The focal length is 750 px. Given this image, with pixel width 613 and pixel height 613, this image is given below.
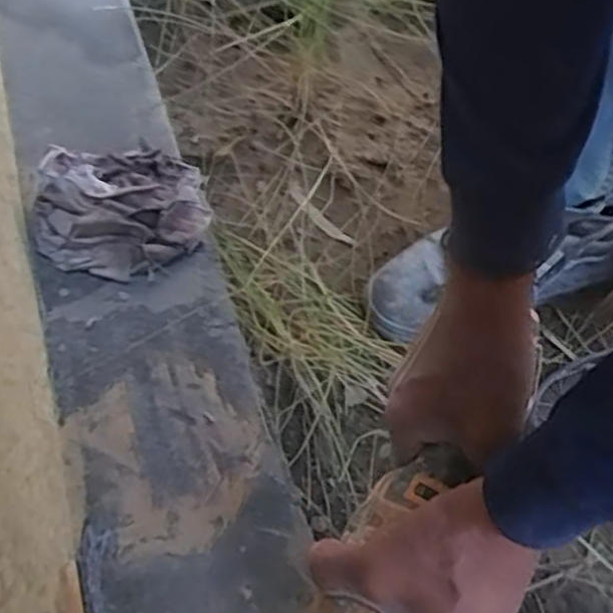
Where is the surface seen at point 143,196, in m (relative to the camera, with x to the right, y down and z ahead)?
(-0.143, -0.097, 0.653)

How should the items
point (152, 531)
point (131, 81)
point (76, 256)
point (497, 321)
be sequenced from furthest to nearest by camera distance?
point (131, 81), point (76, 256), point (152, 531), point (497, 321)

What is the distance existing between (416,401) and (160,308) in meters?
0.276

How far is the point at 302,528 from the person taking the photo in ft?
1.663

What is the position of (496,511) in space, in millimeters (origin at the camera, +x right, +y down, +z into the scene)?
(85, 91, 337)

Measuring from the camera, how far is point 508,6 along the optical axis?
0.324 meters

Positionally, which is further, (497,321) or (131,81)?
(131,81)

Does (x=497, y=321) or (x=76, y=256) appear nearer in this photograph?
(x=497, y=321)

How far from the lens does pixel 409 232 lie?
0.787m

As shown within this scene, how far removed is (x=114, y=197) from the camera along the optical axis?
64.4cm

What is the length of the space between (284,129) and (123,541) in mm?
516

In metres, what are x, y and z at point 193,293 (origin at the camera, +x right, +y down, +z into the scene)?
(-0.094, -0.010, 0.618)

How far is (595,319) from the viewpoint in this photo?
0.730m

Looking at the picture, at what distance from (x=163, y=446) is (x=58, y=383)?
101 millimetres

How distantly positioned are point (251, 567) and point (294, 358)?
20.5 cm

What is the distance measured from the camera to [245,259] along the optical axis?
0.747 meters

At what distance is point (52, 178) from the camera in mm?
636

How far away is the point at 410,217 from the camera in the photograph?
2.604 ft

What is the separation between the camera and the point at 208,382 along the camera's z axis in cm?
57.6

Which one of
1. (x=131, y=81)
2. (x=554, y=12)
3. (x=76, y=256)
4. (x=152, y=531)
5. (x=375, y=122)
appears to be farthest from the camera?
(x=375, y=122)

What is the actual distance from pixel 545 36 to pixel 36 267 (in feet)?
1.541

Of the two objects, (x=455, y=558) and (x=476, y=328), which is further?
(x=476, y=328)

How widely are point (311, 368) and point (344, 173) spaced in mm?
256
